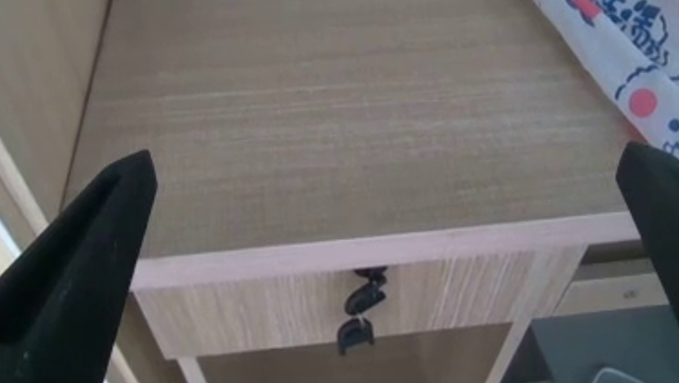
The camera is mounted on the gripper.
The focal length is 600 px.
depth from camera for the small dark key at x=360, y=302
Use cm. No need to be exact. About 36 cm.
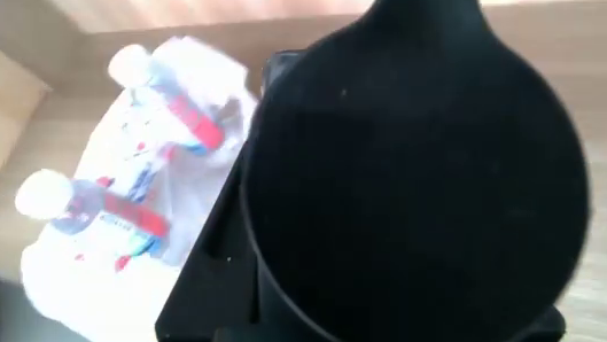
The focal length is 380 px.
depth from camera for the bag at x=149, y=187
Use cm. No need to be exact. About 52 cm.
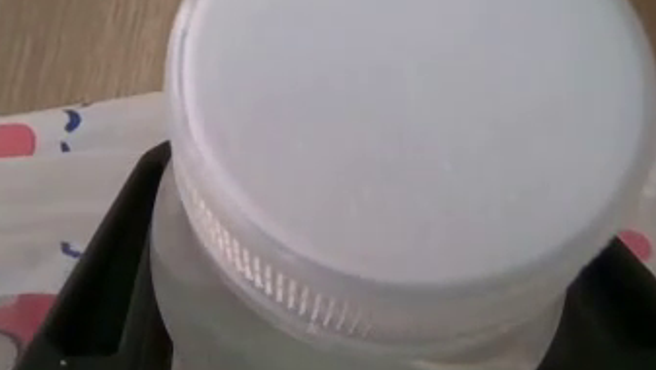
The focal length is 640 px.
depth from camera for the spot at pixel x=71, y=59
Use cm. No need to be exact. About 29 cm.
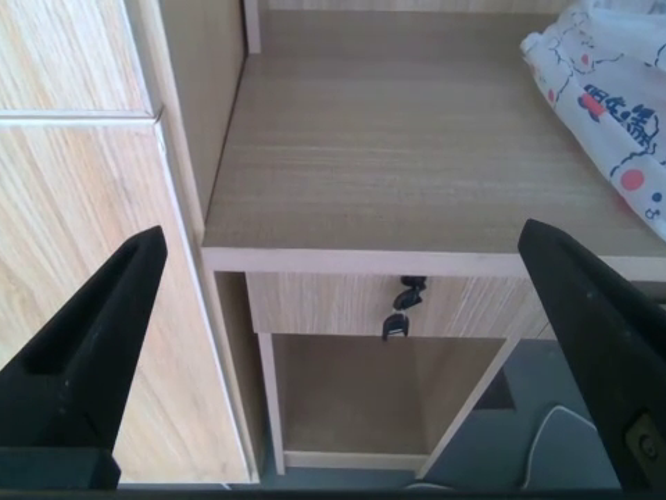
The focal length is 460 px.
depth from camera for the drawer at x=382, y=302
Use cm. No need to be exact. About 43 cm.
